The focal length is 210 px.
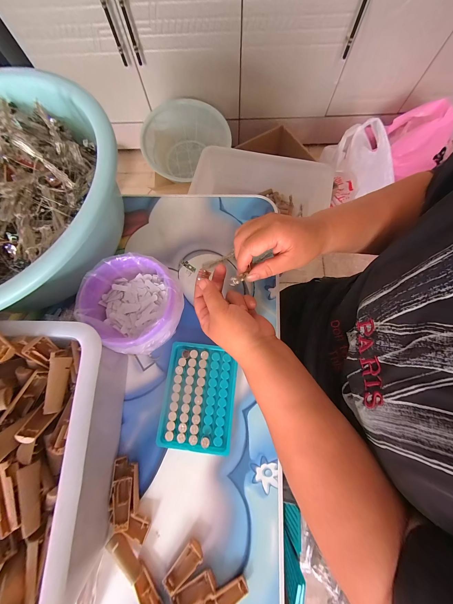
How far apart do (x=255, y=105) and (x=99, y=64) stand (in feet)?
2.003

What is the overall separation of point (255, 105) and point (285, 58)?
0.631ft

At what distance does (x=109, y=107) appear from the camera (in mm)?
902

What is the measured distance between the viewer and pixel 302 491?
0.187 metres

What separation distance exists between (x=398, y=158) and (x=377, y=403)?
3.663ft

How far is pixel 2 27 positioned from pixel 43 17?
0.160 m

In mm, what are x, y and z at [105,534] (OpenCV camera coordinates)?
(-146, 282, 250)

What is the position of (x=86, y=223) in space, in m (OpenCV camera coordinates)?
(-0.157, -0.088, 0.230)

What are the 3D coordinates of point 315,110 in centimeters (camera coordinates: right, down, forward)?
(40.7, -87.8, 94.2)

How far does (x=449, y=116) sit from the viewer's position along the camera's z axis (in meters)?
0.755

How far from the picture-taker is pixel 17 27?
0.656 metres

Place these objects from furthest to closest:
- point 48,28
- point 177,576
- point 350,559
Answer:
point 48,28 → point 177,576 → point 350,559

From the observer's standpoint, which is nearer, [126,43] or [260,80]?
[126,43]

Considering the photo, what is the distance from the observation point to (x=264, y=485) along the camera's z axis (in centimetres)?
25.6

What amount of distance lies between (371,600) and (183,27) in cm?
122.6

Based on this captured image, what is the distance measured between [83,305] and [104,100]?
112.3cm

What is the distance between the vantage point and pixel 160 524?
0.830 ft

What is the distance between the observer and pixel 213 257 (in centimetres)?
33.9

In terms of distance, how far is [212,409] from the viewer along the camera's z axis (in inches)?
10.81

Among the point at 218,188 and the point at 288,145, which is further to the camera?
the point at 288,145

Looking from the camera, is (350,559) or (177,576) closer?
(350,559)

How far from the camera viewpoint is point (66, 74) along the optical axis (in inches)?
30.75

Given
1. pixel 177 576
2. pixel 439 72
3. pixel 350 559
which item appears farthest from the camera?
pixel 439 72
